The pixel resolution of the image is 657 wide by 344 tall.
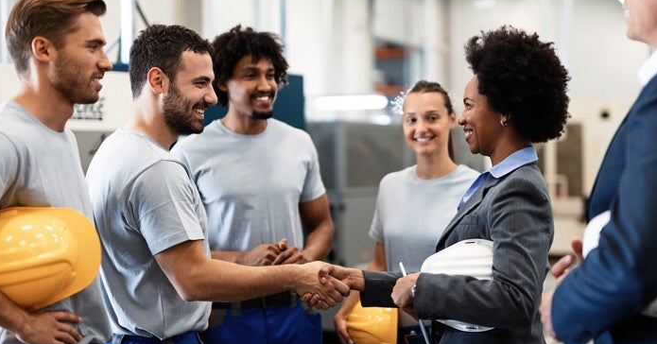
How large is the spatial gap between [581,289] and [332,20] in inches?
353

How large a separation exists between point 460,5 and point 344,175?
8.22 metres

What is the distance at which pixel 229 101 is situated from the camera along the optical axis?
284 centimetres

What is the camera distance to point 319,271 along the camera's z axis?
2.21 m

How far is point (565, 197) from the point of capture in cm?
900

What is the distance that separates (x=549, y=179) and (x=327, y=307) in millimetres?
7111

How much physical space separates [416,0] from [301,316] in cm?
984

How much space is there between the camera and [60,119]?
1.80m

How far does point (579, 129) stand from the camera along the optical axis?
8926 millimetres

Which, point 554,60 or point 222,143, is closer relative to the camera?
point 554,60

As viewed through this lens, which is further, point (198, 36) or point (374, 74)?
point (374, 74)

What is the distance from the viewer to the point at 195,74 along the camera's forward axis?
87.5 inches

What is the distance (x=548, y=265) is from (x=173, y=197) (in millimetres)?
893

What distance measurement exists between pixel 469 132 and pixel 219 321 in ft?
3.48

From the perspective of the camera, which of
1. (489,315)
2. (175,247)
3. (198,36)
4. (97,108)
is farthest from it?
(97,108)

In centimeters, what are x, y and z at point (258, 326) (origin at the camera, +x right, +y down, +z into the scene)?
(-22, 49, 254)

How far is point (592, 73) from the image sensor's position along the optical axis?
12.0 metres

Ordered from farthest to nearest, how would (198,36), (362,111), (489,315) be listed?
(362,111) > (198,36) > (489,315)

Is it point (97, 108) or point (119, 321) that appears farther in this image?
point (97, 108)

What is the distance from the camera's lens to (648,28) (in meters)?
1.38

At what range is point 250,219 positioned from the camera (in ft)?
8.72

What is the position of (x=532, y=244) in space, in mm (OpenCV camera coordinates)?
(420, 149, 1634)

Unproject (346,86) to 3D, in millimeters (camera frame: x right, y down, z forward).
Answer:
(231, -1095, 10235)
